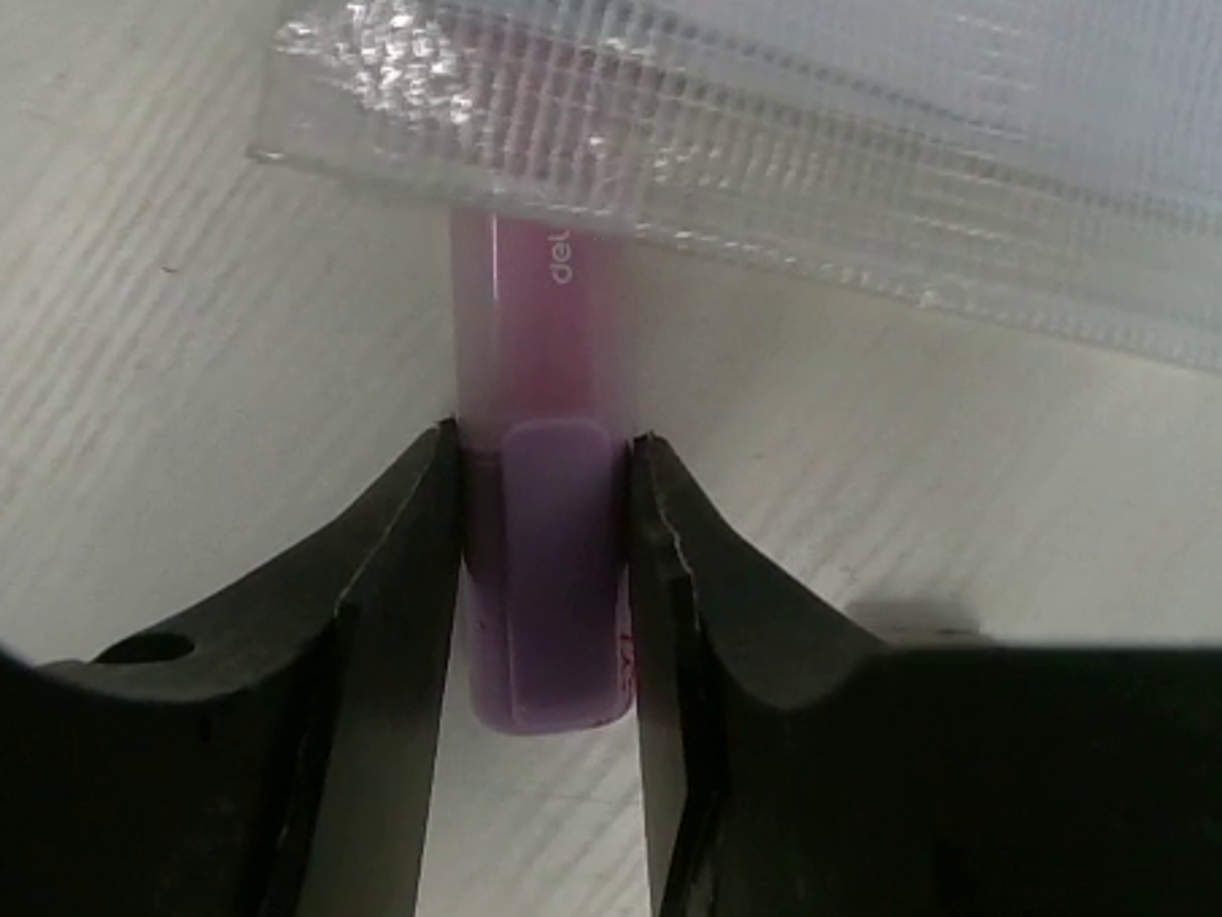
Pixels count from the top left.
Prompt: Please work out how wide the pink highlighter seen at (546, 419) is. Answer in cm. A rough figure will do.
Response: About 2 cm.

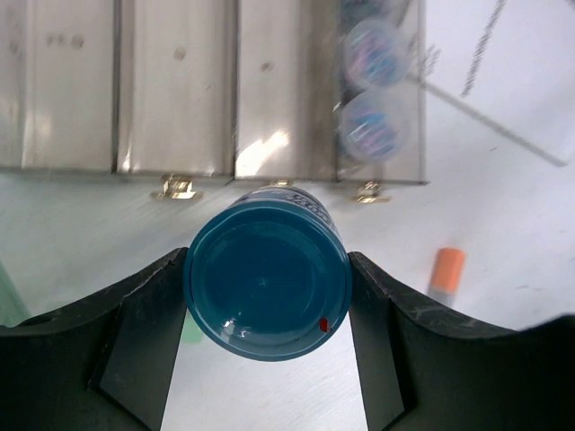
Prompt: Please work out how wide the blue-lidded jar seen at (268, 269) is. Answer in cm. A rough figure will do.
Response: About 6 cm.

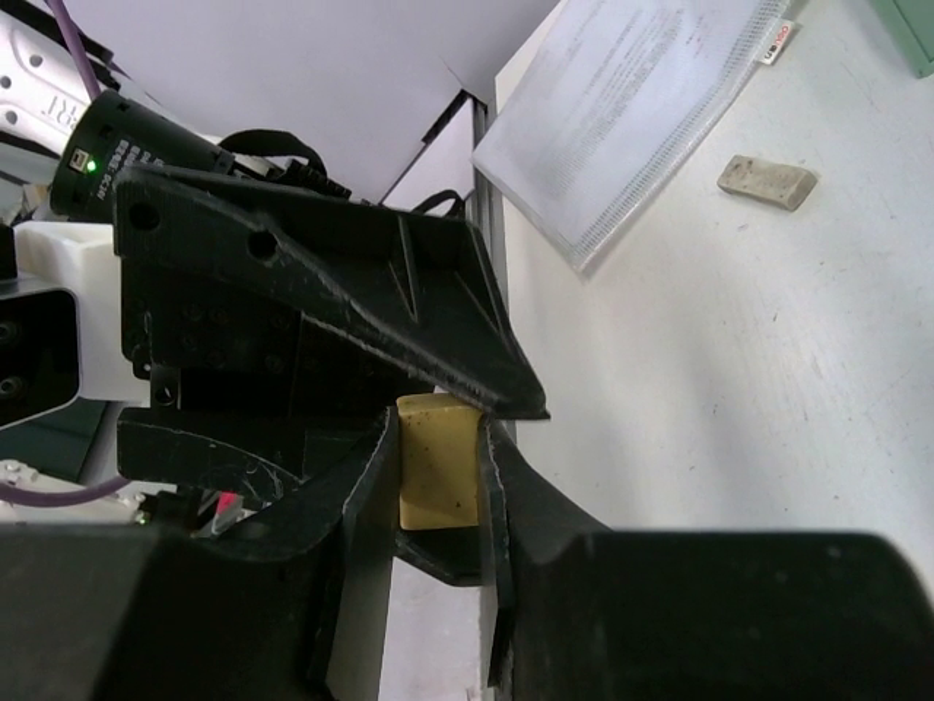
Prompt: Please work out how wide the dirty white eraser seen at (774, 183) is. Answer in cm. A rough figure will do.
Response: About 2 cm.

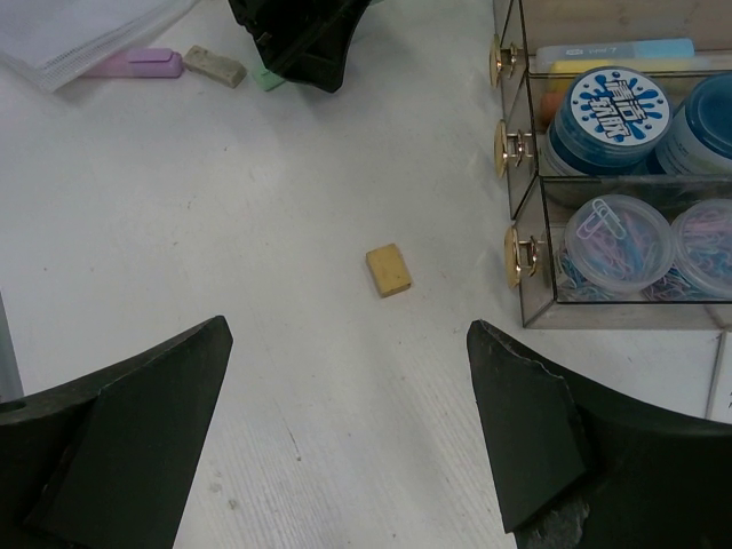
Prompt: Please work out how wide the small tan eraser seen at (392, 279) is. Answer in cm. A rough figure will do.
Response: About 2 cm.

